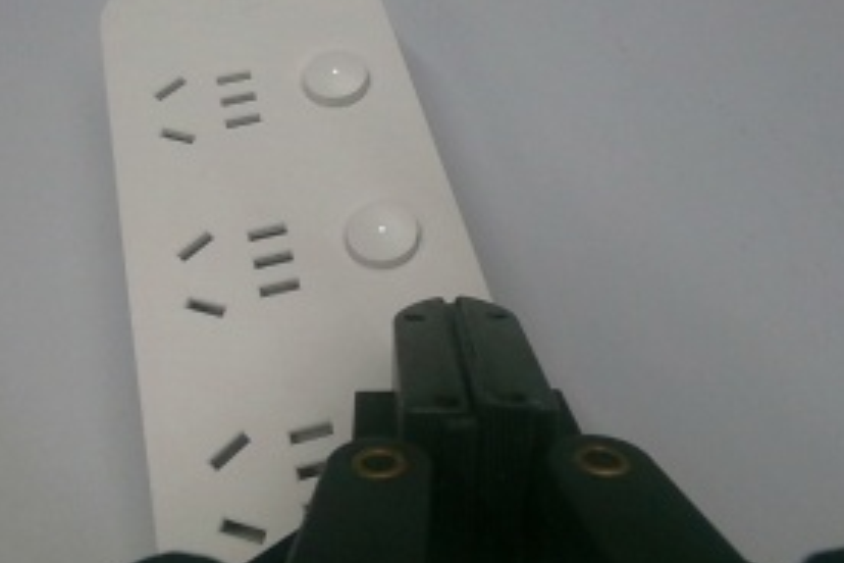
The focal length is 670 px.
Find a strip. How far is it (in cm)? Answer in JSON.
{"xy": [236, 175], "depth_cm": 13.8}
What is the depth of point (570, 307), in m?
0.161
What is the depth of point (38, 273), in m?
0.164
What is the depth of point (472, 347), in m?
0.084
